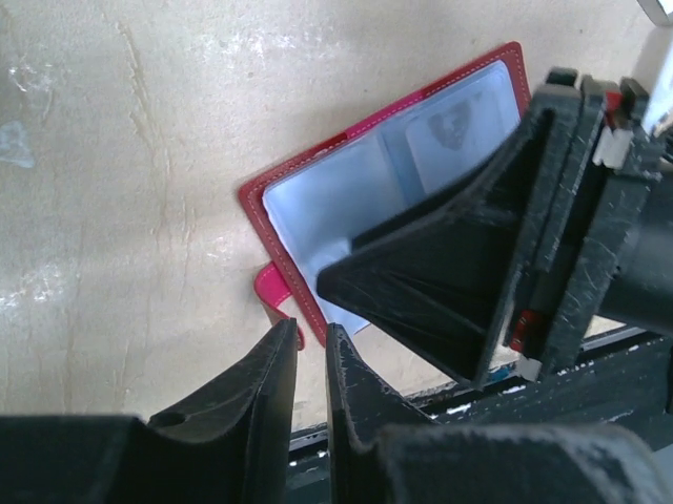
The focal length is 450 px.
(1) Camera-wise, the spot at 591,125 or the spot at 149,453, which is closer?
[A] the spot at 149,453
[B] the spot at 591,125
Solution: [A] the spot at 149,453
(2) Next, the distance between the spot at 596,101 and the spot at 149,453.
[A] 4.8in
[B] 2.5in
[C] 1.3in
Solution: [A] 4.8in
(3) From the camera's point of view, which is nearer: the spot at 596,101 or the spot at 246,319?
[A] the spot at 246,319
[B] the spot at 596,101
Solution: [B] the spot at 596,101
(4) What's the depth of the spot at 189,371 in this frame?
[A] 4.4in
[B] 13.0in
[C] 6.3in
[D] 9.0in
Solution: [D] 9.0in
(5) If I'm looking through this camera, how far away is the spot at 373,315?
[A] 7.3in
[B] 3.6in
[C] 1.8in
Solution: [A] 7.3in
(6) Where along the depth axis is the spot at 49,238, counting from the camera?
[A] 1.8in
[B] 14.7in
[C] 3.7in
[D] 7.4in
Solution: [D] 7.4in
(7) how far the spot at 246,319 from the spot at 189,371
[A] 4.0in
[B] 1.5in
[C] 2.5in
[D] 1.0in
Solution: [B] 1.5in
